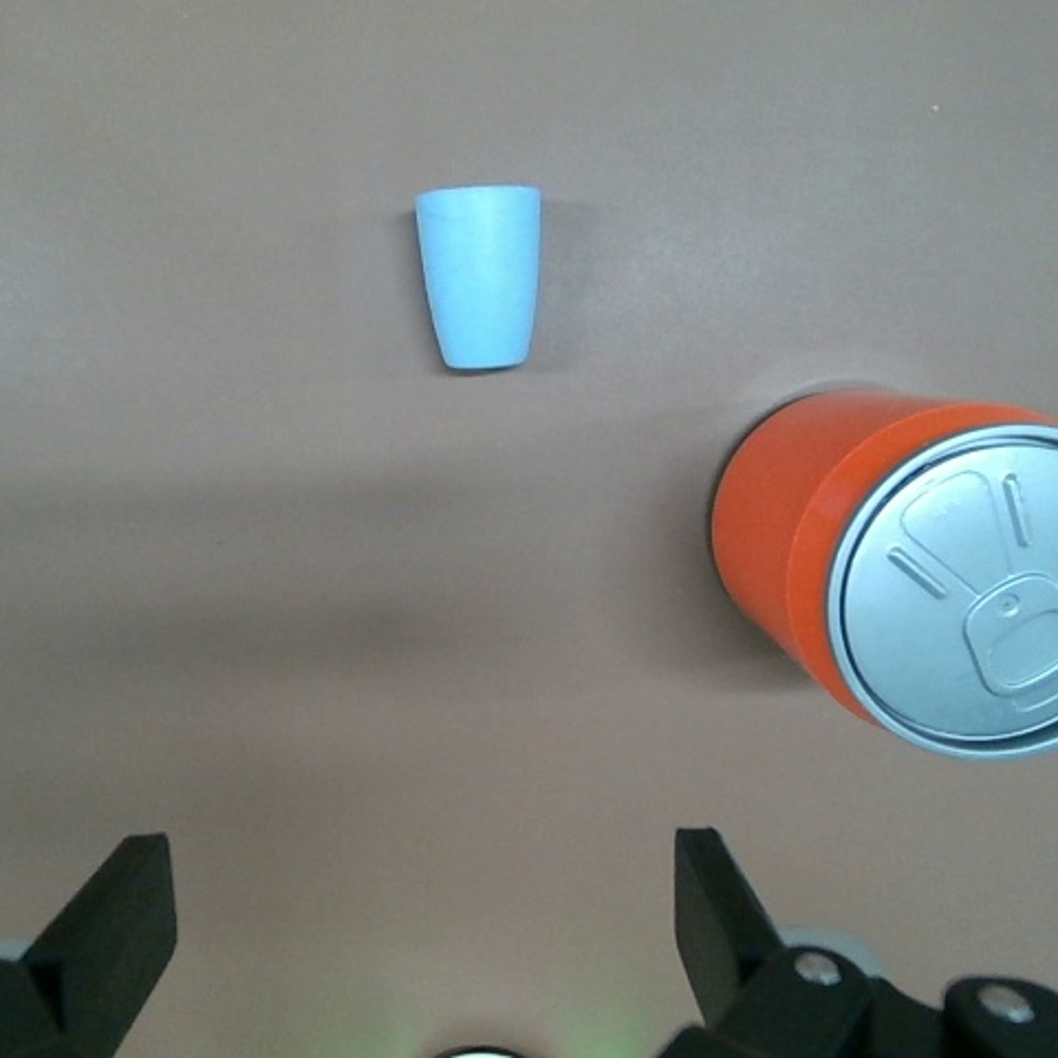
1. Measured side to side, is the cup larger than 40 mm? Write 1 for yes and 0 for no.
1
2. What is the real-world size of the cup at its longest, in millimetres?
109 mm
3. Depth estimate for the can, please. Measure in millimetres.
395 mm
4. How far from the camera would you say the cup is, in millimetres?
506 mm
